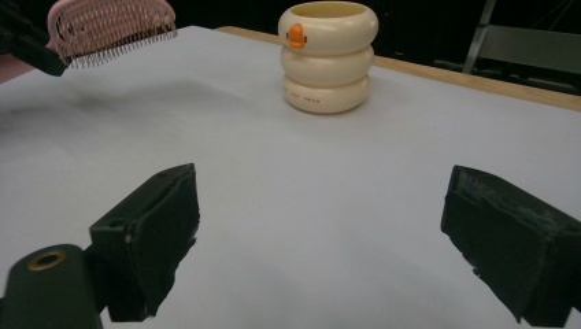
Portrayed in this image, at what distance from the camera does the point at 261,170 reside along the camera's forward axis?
26.1 centimetres

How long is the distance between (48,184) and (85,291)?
0.895 feet

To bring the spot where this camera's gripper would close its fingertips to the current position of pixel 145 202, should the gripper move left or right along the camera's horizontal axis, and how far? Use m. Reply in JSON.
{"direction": "left", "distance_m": 0.042}

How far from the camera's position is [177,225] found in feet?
0.253

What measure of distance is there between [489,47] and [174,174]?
70.94 inches

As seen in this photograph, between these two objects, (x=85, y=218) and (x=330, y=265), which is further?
(x=85, y=218)

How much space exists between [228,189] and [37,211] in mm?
149

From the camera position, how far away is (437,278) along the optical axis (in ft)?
0.574

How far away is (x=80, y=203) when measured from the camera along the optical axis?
9.35 inches

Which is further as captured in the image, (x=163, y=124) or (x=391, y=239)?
(x=163, y=124)

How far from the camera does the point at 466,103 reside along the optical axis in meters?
0.340

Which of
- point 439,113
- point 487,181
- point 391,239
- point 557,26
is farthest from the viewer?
point 557,26

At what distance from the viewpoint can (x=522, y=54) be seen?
1.382 metres

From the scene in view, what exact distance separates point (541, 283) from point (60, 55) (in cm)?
38.3

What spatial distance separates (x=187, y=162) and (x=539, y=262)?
0.850 ft

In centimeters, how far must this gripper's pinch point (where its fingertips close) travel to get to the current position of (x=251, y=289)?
9.8

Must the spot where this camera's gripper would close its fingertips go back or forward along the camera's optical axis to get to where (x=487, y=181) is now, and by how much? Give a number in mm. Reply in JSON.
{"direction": "back", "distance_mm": 35}

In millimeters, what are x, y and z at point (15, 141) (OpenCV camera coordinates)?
(-292, -23, 315)

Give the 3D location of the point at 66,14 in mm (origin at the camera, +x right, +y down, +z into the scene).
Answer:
(-202, -136, 268)

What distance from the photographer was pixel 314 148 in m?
0.283

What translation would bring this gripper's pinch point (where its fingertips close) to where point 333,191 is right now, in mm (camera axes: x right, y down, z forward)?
(26, 15, 124)

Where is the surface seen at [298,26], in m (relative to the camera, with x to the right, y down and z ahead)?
(0.008, -0.129, 0.279)

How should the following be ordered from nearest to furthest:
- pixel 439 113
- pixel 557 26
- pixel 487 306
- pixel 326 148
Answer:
1. pixel 487 306
2. pixel 326 148
3. pixel 439 113
4. pixel 557 26

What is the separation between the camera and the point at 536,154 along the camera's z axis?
0.262 m

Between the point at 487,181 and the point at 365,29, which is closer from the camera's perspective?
the point at 487,181

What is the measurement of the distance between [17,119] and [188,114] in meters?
0.208

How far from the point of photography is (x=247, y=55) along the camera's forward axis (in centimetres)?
49.9
